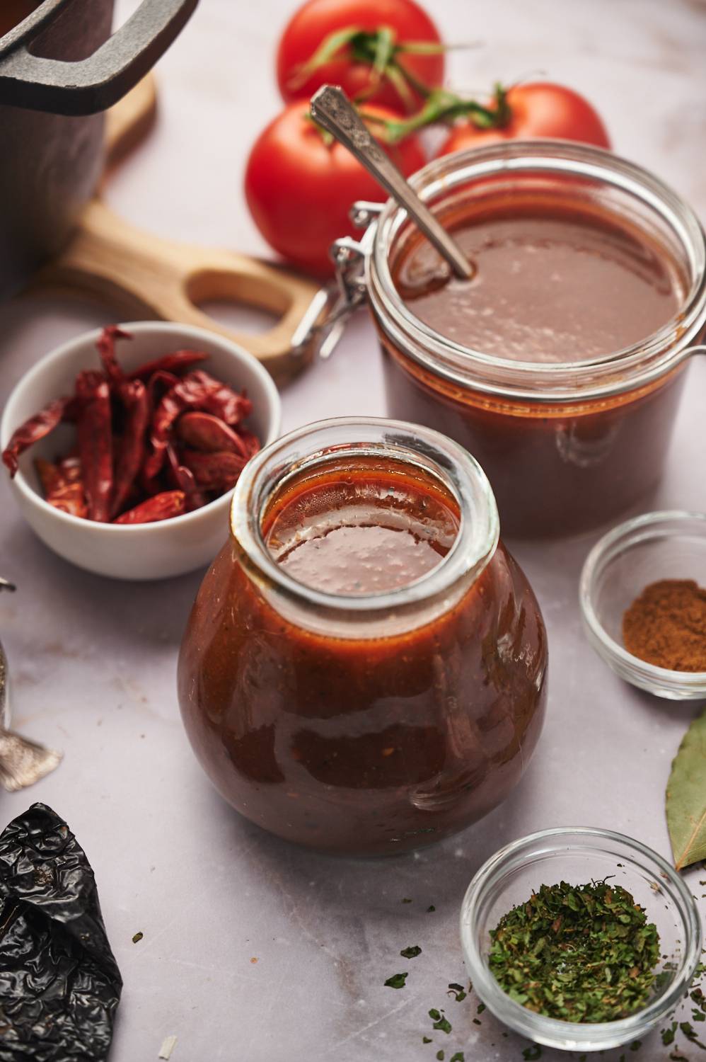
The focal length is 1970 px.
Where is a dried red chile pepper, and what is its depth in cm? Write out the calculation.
Location: (97, 449)
Edge pixels: (95, 386), (99, 520)
Size in the image = √((99 − 95)² + (520 − 386)²) = 134 px
Actual size ≈ 4.1 cm
Depth = focal length × actual size / size in the image = 1970 × 4.1 / 134 = 60.3 cm
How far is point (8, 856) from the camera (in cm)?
52.4
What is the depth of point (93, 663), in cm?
58.1
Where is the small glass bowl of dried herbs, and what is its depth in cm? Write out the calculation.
Location: (580, 938)
Edge pixels: (461, 912), (697, 963)
Size in the image = √((697 − 461)² + (963 − 912)²) = 241 px
Actual size ≈ 6.2 cm
Depth = focal length × actual size / size in the image = 1970 × 6.2 / 241 = 50.7 cm
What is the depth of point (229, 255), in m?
0.669
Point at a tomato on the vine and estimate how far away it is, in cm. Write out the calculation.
Location: (311, 185)
Edge pixels: (262, 233), (392, 110)
Size in the image = √((392 − 262)² + (233 − 110)²) = 179 px
Actual size ≈ 5.9 cm
Depth = focal length × actual size / size in the image = 1970 × 5.9 / 179 = 64.9 cm
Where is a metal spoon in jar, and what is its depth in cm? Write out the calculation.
Location: (383, 170)
Edge pixels: (317, 91), (472, 276)
Size in the image = √((472 − 317)² + (276 − 91)²) = 241 px
Actual size ≈ 7.0 cm
Depth = focal length × actual size / size in the image = 1970 × 7.0 / 241 = 57.2 cm
